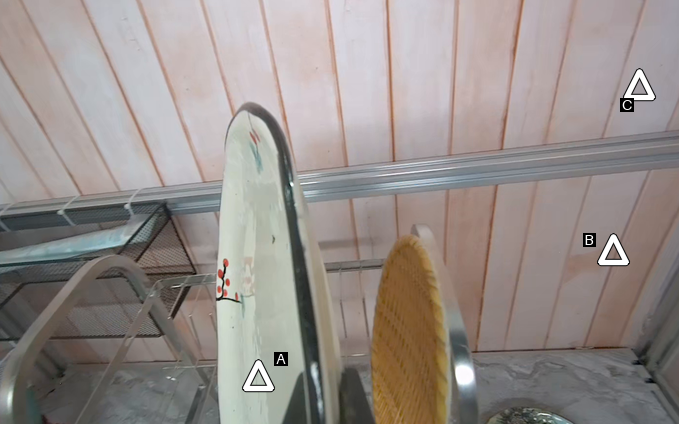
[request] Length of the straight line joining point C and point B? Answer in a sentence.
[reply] The actual distance between point C and point B is close to 0.243 meters.
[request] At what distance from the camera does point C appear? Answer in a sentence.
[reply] In camera coordinates, point C has a depth of 0.390 meters.
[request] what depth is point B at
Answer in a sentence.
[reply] Point B lies at roughly 0.522 meters from the camera.
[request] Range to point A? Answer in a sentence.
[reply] The distance from the camera to point A is 0.179 meters.
